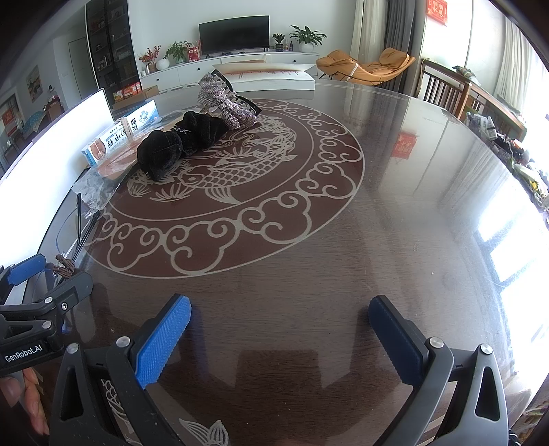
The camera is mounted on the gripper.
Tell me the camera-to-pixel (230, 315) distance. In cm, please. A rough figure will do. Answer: 12 cm
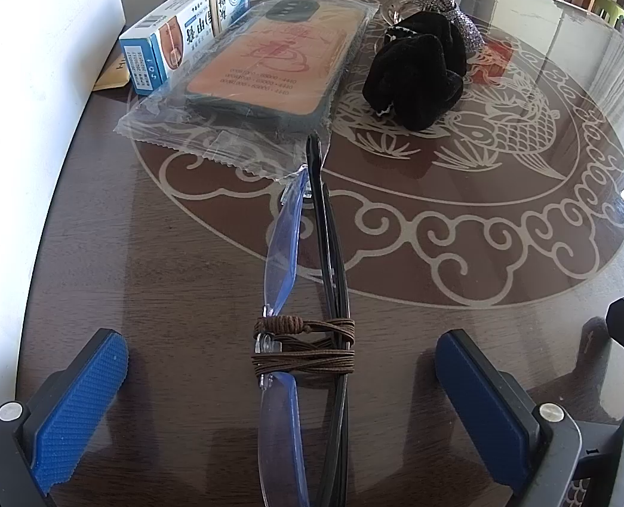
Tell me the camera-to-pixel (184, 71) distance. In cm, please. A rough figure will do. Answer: 18 cm
